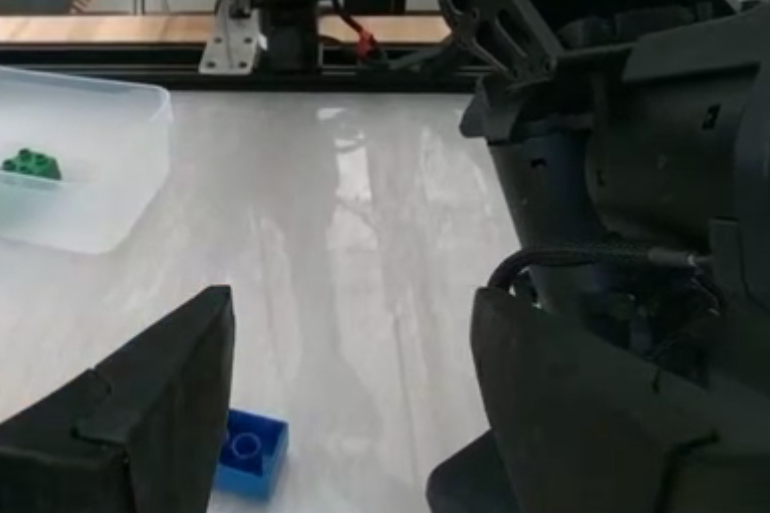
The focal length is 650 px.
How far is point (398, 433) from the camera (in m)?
0.33
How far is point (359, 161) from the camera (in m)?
0.52
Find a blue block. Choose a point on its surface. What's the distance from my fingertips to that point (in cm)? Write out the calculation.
Where the fingertips would meet: pixel (356, 314), depth ~ 11.0 cm
Blue block: pixel (253, 453), depth ~ 31.3 cm
Ahead = object depth - fingertip depth = 31.3 - 11.0 = 20.3 cm
Right of the fingertips ~ -3.1 cm
Down from the fingertips ~ 10.3 cm
Straight-line distance = sqrt(ahead**2 + right**2 + down**2) = sqrt(20.3**2 + (-3.1)**2 + 10.3**2) = 23.0 cm
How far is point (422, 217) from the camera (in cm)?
46.8
